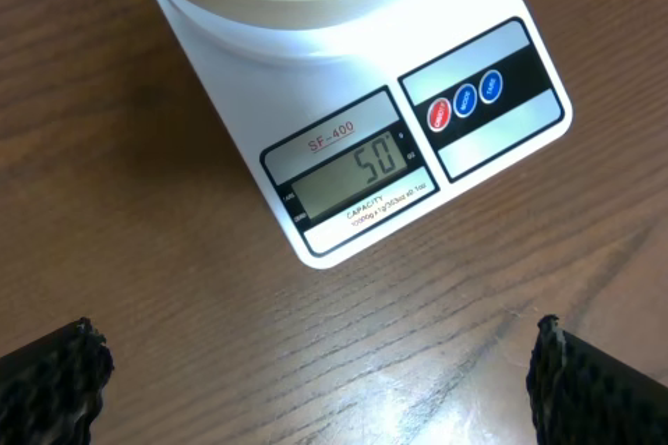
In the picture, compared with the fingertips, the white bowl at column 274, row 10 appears higher.
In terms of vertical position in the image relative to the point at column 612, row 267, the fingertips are further down.
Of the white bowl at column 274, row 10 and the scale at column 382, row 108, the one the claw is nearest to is the white bowl.
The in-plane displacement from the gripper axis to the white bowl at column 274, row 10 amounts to 1.4 cm to the left and 6.2 cm up.
